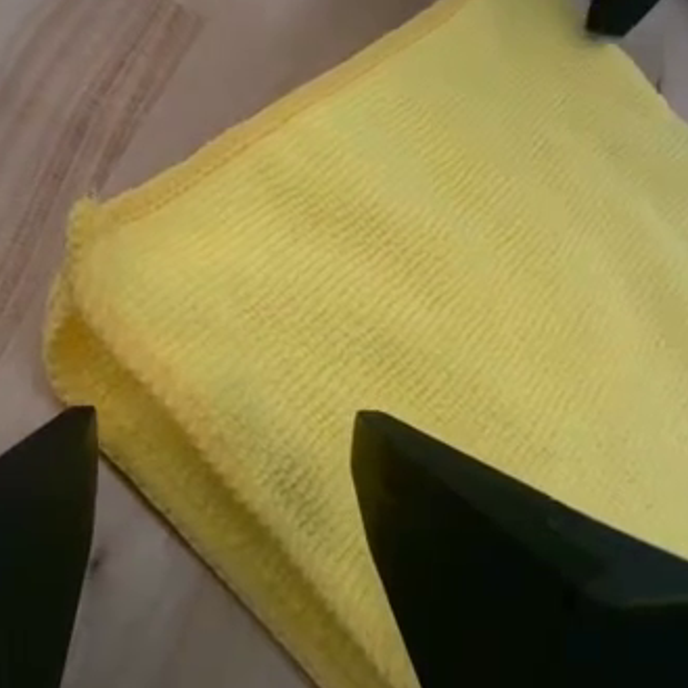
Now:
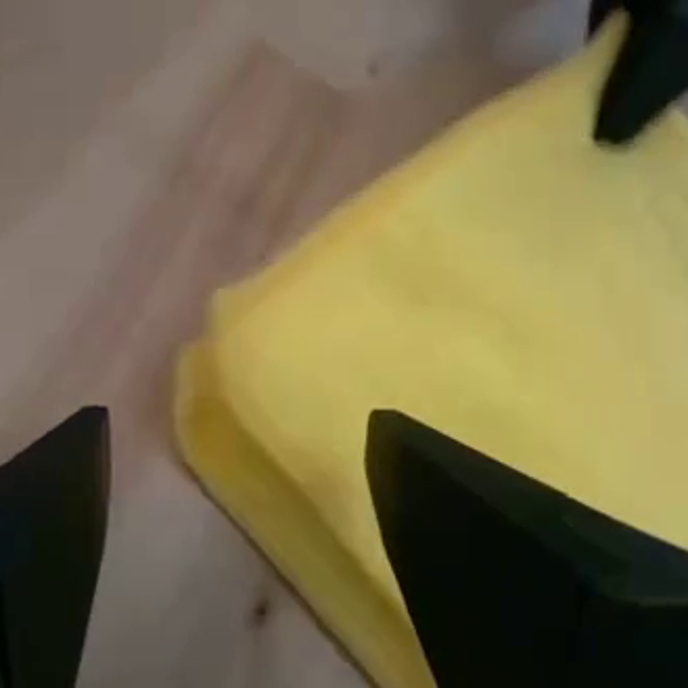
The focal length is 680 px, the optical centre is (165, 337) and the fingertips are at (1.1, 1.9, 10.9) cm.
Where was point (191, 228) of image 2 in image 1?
[19, 149]
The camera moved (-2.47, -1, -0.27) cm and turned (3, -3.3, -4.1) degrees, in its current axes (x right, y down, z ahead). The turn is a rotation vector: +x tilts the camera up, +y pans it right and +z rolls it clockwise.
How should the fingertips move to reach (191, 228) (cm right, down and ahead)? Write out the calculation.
In image 1: (19, 149)
Lens distortion: small
Without the rotation = (19, 149) rotated by (-3, 3.3, 4.1) degrees = (73, 180)
Shift in x = 73 - 191 = -118 px
Pixels from centre = 73 - 165 = -92 px
Depth = (focal length · move right - pixels from centre · move ahead) / shift = (680 · (-2.47) - (-92) · (-0.27)) / (-118) = (-1679.6 - 24.84) / (-118) = -1704.44 / (-118) = 14.4 cm
Right of the camera = (x - centre x) · depth / focal length = (191 - 165) · 14.4 / 680 = 0.6 cm
Down from the camera = (y - centre y) · depth / focal length = (228 - 337) · 14.4 / 680 = -2.3 cm
From the fingertips = (right, down, depth) - fingertips = (0.6, -2.3, 14.4) - (1.1, 1.9, 10.9) = (-0.5, -4.2, 3.5) cm
Would the fingertips close on that exact spot? no
